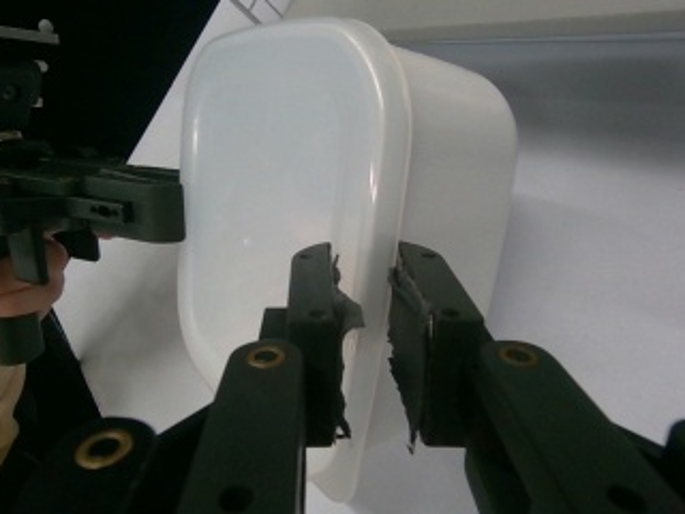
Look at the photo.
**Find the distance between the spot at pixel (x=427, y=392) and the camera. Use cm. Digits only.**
7.6

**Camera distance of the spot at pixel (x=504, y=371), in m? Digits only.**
0.068

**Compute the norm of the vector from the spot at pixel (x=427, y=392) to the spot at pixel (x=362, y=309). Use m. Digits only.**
0.028

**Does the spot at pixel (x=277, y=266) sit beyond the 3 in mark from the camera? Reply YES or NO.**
YES.

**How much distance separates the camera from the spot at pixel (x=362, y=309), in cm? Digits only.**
10.1

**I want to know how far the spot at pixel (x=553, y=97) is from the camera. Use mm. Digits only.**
186

